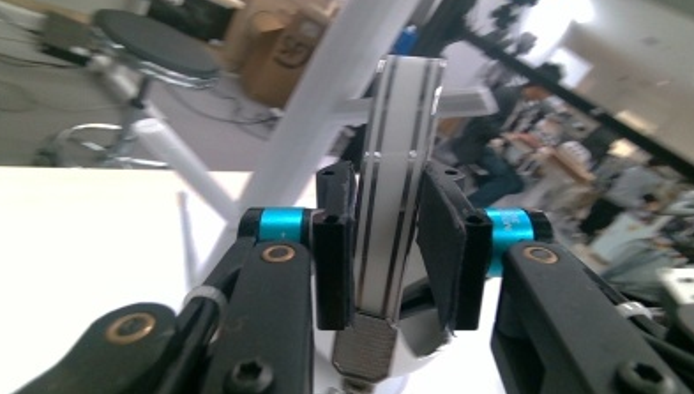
Q1. Please compare the spot at (76, 36) and the spot at (502, 55) and say which is nearer to the camera. Tell me briefly.
A1. The spot at (502, 55) is closer.

Q2. Tell me whether the spot at (219, 96) is closer to the camera than the spot at (181, 253).
A2. No.

Q3. From where the camera sits, does the spot at (264, 129) lie nearer than the spot at (168, 108)?
A3. No.

Q4. Compute the depth of the spot at (161, 9) in camera coordinates. (in m) No need to be exact. Tell me briefly.
A4. I'd say 1.6 m.

Q5. What's the length of the vector from the spot at (168, 108) to the spot at (161, 9) (m)? No need to be exact. Tell me briefly.
A5. roughly 0.5 m

